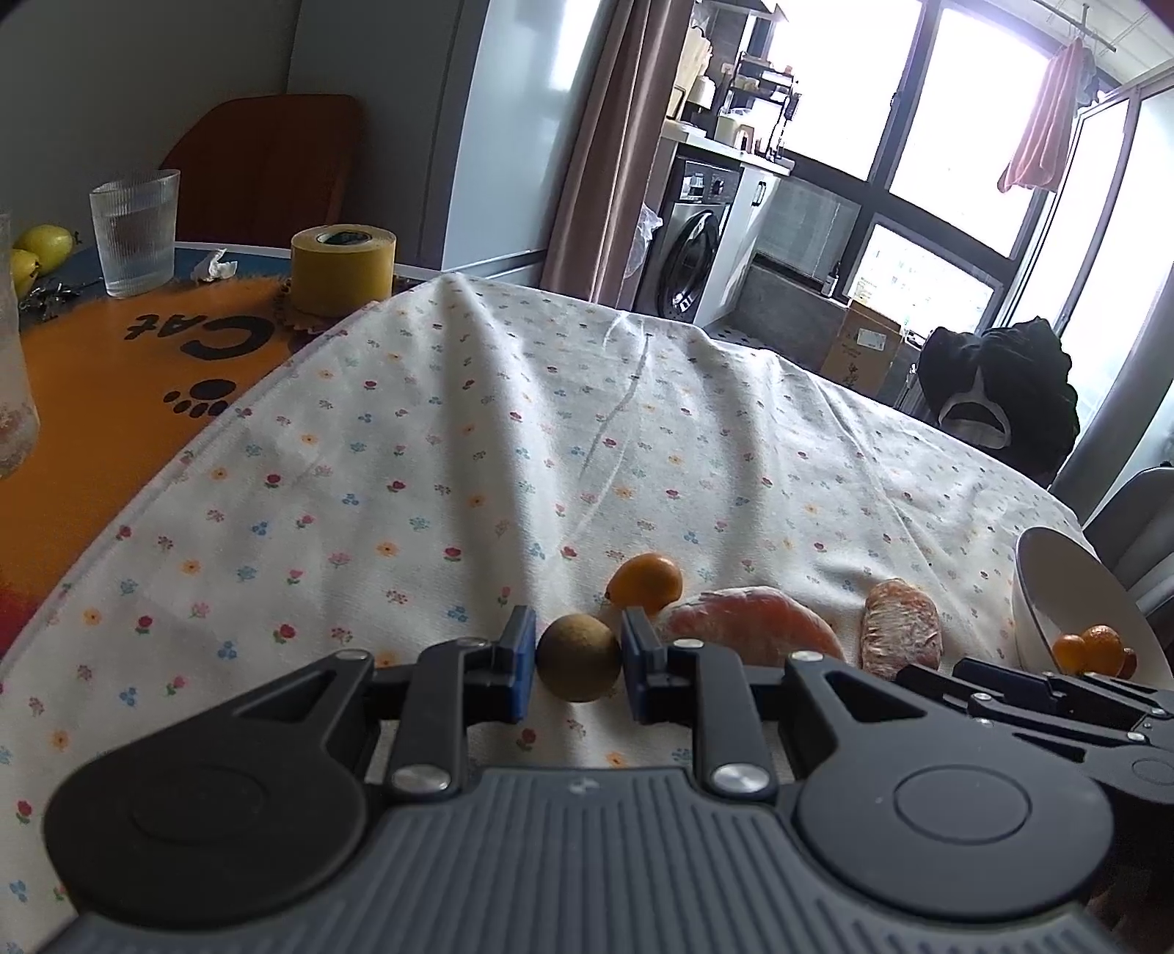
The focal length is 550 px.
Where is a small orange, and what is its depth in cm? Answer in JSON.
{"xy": [650, 581], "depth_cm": 20.0}
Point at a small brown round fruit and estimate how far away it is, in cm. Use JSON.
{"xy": [577, 657], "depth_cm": 13.1}
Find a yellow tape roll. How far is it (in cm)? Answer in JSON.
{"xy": [340, 266], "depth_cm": 32.9}
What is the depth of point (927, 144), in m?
1.809
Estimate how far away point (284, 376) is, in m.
0.256
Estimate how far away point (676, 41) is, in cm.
87.3
